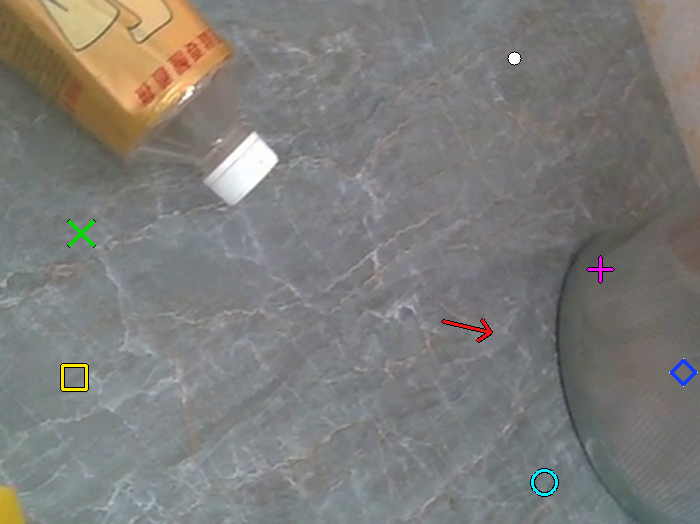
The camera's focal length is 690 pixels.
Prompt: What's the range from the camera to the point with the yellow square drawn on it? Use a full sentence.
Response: The point with the yellow square drawn on it appears at a camera distance of 265 mm.

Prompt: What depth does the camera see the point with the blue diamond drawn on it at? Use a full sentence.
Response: The picture puts the point with the blue diamond drawn on it at a depth of 368 mm.

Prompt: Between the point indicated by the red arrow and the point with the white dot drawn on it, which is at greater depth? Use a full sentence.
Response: Seen from the camera, of the point indicated by the red arrow and the point with the white dot drawn on it the further one is the point with the white dot drawn on it.

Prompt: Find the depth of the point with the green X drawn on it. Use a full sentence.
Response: The z-distance from the camera to the point with the green X drawn on it is 282 mm.

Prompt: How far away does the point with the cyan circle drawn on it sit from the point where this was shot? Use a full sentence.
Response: The picture puts the point with the cyan circle drawn on it at a depth of 385 mm.

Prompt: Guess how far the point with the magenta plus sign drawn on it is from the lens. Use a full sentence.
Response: The point with the magenta plus sign drawn on it is at a depth of 433 mm.

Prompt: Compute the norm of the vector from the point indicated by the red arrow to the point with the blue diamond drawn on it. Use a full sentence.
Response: The vector from the point indicated by the red arrow to the point with the blue diamond drawn on it has a length of 105 mm.

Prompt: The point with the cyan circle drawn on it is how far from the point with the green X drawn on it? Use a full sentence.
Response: The straight-line distance between the point with the green X drawn on it and the point with the cyan circle drawn on it is 277 mm.

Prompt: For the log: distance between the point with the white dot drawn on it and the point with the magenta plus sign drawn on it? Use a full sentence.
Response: Taking depth into account, the point with the white dot drawn on it and the point with the magenta plus sign drawn on it are 162 mm apart.

